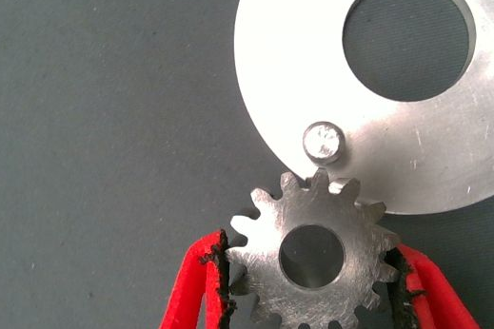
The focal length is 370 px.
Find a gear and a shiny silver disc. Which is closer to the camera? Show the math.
Gear: at (324, 205), depth ≈ 8.5 cm
Shiny silver disc: at (442, 153), depth ≈ 13.9 cm
Compare the depths: 8.5 < 13.9
Closer to the camera: gear
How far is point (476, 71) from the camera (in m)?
0.14
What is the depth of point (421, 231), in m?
0.15
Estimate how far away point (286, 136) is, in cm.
14.5
